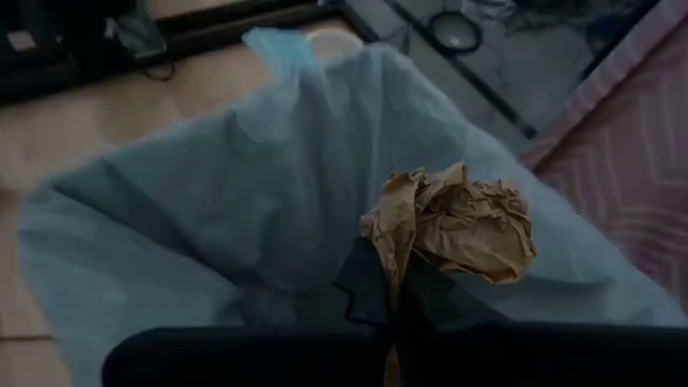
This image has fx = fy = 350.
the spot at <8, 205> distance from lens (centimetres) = 36.6
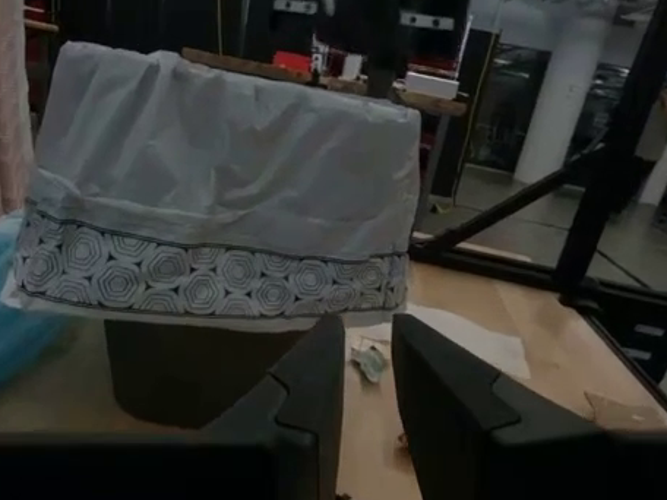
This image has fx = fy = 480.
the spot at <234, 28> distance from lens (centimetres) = 361.3
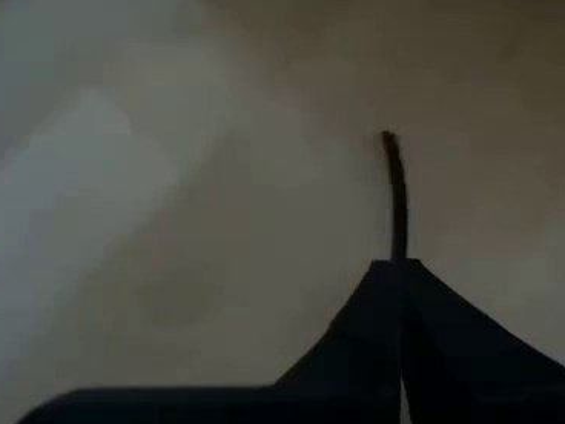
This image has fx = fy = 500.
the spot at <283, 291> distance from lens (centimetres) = 13.3
